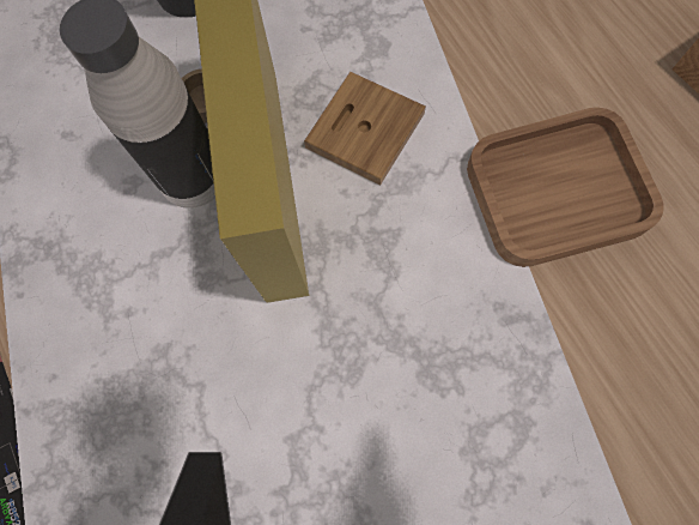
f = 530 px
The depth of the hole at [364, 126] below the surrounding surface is 0.6 cm.
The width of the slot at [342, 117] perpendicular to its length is 0.6 cm.
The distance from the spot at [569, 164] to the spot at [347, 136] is 14.3 cm.
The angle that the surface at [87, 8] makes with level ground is 0°.
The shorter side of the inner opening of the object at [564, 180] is 7.5 cm.
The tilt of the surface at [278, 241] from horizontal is 90°.
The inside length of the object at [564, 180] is 8.8 cm.
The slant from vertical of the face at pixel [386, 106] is 90°.
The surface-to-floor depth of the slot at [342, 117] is 0.8 cm.
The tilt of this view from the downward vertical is 18°.
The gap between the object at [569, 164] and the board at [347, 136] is 4.2 cm.
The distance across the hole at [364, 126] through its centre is 0.9 cm.
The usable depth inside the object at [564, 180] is 0.9 cm.
